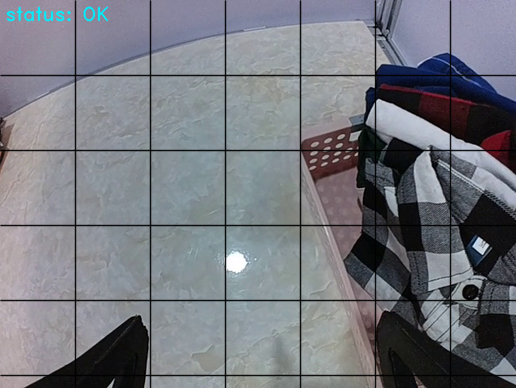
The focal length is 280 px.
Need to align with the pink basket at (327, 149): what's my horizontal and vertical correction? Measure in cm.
Right: 7.1 cm and up: 1.0 cm.
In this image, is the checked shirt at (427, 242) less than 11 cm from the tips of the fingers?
No.
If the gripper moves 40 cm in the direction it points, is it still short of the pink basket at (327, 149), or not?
No.
